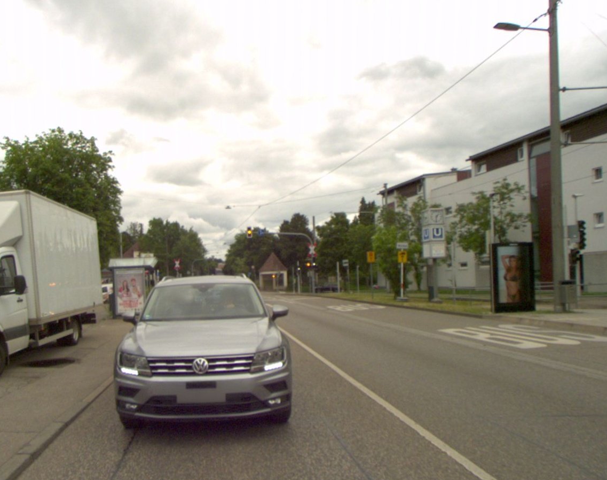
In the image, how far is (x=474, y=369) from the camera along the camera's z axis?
30.4 feet

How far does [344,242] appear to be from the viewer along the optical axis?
66182mm

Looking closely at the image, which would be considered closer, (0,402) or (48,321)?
(0,402)

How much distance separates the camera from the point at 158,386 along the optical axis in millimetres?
4224

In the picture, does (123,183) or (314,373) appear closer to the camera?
(314,373)

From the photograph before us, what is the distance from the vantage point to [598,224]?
33.5 m

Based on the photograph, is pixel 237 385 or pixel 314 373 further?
pixel 314 373

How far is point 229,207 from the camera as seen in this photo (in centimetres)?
4224

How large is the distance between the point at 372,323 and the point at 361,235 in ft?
139

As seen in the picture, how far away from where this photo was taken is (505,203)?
40388mm

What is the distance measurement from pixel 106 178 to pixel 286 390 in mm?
48873

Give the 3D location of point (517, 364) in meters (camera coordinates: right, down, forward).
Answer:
(3.91, 2.41, 9.98)

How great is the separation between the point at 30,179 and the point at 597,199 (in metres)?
42.9

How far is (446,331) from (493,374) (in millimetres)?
6430

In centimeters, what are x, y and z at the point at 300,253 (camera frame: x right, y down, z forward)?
(-129, 223, 7736)

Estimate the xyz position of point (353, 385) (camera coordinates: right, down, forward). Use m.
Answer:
(0.71, 2.26, 7.63)

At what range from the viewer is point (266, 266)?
259ft

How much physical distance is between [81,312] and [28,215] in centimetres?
344

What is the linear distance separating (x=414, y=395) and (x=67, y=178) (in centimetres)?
4240

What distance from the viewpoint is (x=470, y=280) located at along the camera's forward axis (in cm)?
4483

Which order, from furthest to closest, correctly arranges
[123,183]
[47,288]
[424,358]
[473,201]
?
[123,183] > [473,201] > [424,358] > [47,288]

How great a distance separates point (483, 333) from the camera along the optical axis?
14292 millimetres

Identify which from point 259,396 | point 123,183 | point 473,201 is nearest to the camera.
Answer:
point 259,396
